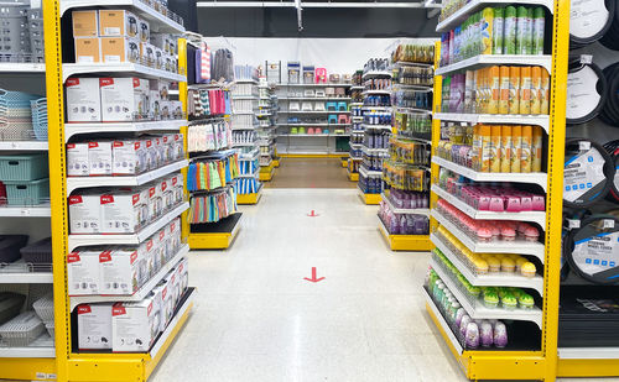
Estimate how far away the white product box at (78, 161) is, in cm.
290.2
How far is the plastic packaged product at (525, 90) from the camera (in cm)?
291.6
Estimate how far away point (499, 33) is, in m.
2.914
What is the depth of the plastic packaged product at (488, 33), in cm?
289.5
